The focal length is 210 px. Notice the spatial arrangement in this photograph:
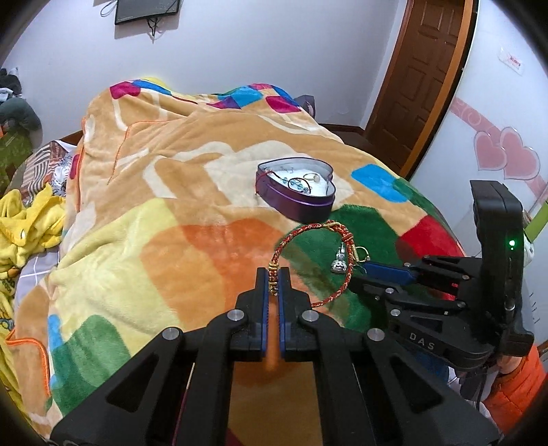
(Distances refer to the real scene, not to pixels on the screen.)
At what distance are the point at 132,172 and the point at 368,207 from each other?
0.334 meters

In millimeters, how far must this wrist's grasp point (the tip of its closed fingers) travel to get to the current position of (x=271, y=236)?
83

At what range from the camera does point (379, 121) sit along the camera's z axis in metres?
1.793

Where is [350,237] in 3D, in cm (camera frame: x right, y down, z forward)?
(5.1, 1.1, 13.6)

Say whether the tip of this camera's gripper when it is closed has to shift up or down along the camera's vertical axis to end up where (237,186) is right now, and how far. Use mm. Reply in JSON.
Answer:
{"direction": "up", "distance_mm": 79}

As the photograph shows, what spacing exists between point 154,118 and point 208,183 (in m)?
0.355

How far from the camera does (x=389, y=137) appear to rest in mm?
1736

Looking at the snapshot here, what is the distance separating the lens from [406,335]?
3.67 inches

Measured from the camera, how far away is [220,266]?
14.6cm

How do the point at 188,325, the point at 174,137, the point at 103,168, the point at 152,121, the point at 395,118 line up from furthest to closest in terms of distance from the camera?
the point at 395,118
the point at 152,121
the point at 103,168
the point at 174,137
the point at 188,325

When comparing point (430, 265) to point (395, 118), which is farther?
point (395, 118)

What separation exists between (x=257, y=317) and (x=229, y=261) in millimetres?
77

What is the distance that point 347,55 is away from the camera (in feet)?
4.327

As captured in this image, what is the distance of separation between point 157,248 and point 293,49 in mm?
1655

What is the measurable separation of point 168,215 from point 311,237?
14.4 cm

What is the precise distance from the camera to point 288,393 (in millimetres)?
100

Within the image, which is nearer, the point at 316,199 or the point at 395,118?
the point at 316,199

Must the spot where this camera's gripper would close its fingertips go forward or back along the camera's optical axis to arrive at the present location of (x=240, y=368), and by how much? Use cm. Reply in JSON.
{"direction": "back", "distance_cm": 2.4}

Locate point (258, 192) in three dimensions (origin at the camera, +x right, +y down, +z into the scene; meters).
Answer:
(-0.020, -0.034, 0.256)

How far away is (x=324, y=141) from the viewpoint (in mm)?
389

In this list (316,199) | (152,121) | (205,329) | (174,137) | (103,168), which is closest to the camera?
(205,329)

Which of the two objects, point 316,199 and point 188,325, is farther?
point 316,199

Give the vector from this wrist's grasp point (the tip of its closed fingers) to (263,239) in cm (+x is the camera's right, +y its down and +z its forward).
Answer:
(-1.1, -1.7, 7.6)

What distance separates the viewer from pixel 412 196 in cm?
31.6

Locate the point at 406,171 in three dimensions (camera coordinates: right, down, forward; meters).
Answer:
(0.809, -0.308, 1.089)

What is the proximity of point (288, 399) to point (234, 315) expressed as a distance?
81mm

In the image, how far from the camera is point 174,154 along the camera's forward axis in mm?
279
